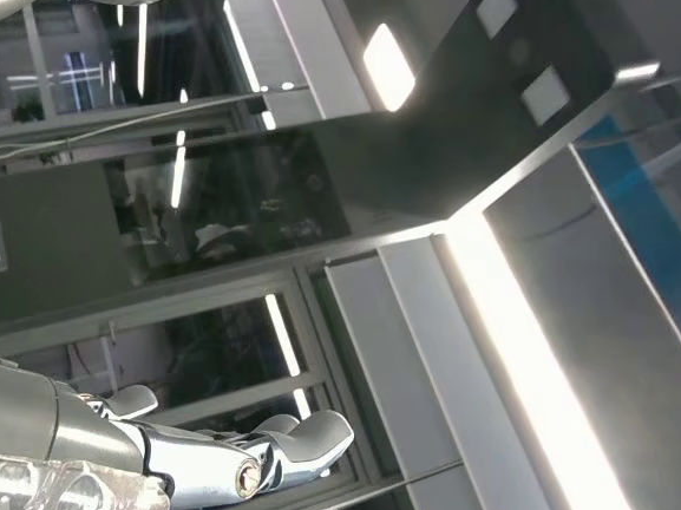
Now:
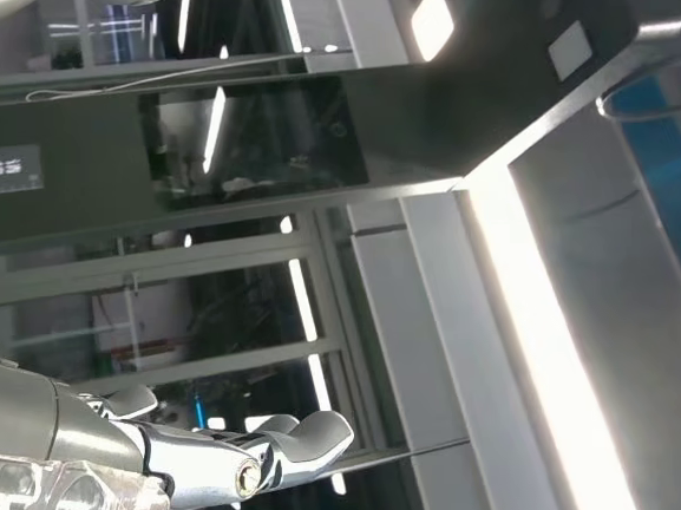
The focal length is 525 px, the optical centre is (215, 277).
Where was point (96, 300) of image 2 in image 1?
[72, 350]
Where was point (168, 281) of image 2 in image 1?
[145, 326]
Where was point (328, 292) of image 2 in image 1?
[307, 323]
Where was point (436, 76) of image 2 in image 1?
[406, 126]
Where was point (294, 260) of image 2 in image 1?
[270, 295]
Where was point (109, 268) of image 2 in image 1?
[83, 317]
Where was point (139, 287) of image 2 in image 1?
[116, 334]
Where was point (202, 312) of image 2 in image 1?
[182, 352]
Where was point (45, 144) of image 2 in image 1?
[7, 221]
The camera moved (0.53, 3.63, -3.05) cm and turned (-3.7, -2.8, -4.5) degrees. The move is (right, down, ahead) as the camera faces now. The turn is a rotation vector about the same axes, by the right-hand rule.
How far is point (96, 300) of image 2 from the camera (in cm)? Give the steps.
Match in image 1: (72, 350)
Lens distortion: small
Without the rotation = (72, 350) rotated by (3.7, 2.8, 4.5) degrees = (96, 305)
Parallax in y = 305 - 300 = 5 px, too small to triangulate
Depth by eye ≈ 340.0 cm
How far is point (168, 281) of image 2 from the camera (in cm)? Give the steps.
Match in image 1: (145, 326)
Lens distortion: small
Without the rotation = (145, 326) rotated by (3.7, 2.8, 4.5) degrees = (169, 287)
Parallax in y = 287 - 281 = 6 px, too small to triangulate
Depth by eye ≈ 345.0 cm
